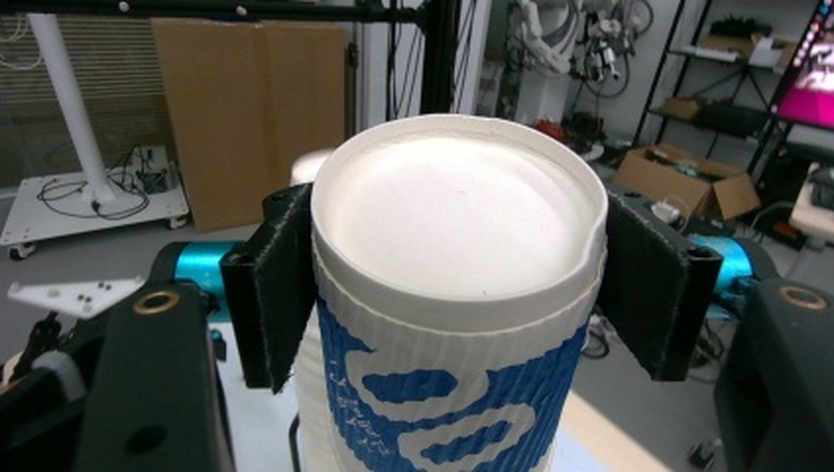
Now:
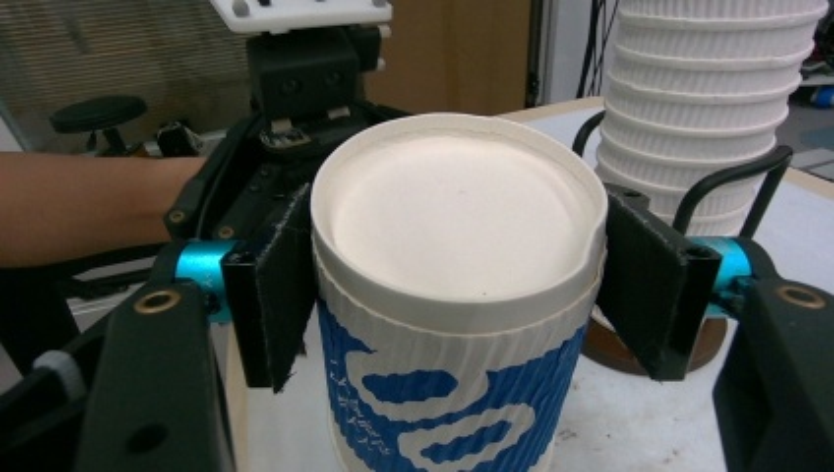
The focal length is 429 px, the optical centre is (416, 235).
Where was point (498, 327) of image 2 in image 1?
moved
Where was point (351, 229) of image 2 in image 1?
moved
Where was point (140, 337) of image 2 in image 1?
on the gripper
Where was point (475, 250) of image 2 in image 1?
moved
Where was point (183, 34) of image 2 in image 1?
out of view
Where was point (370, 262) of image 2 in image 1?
moved
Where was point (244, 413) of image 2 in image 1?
out of view
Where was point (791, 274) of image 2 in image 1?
hidden
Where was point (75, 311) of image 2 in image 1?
out of view
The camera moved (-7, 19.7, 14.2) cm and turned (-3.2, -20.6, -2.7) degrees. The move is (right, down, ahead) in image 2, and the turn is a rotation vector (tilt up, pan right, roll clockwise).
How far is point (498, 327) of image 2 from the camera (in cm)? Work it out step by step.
In image 1: it moved, so can't triangulate
Estimated depth ≈ 7.3 cm
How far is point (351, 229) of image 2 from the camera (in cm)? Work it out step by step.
In image 1: it moved, so can't triangulate
Estimated depth ≈ 8.6 cm
